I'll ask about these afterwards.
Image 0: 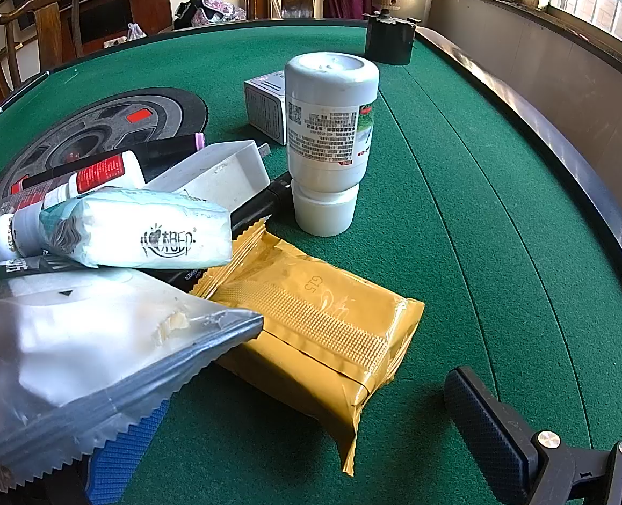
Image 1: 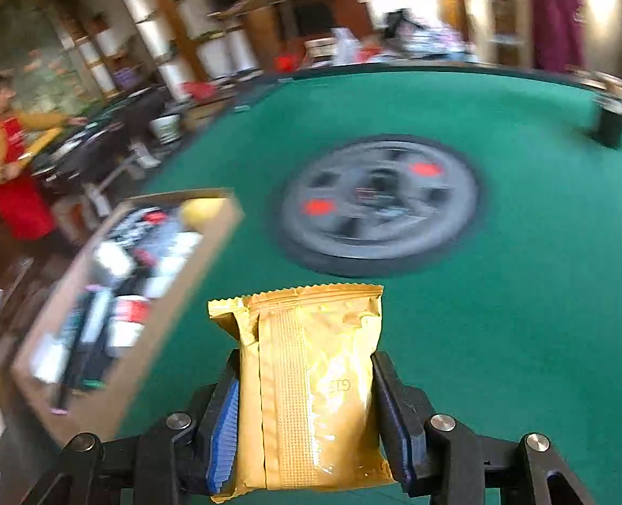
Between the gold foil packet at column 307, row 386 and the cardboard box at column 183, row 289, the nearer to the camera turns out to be the gold foil packet.
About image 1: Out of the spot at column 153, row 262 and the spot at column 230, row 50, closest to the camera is the spot at column 153, row 262.
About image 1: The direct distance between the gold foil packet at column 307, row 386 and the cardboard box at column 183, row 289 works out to 9.4 in.
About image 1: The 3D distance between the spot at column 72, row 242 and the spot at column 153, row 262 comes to 104.9 in.
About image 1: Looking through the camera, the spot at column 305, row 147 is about 17.4 in away.
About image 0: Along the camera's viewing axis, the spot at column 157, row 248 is 3.8 in out.
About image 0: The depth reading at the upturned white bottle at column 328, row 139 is 4.5 in.
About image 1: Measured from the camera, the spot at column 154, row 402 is 9.3 in away.
